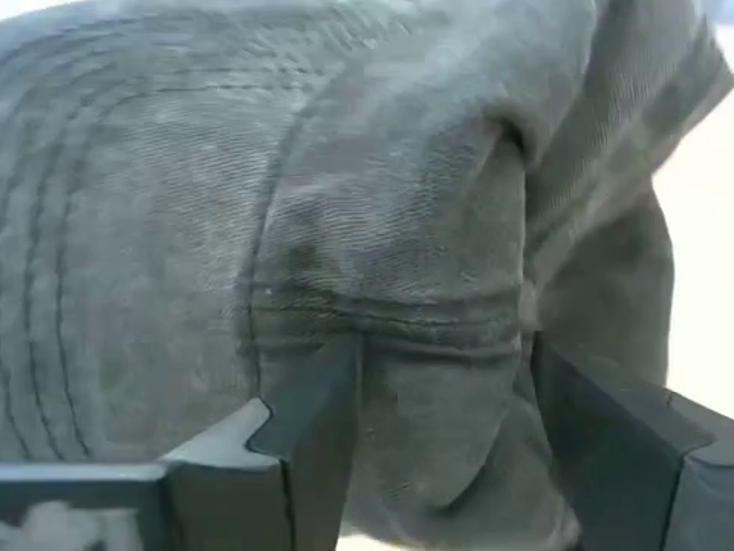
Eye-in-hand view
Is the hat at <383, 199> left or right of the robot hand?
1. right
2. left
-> 2. left
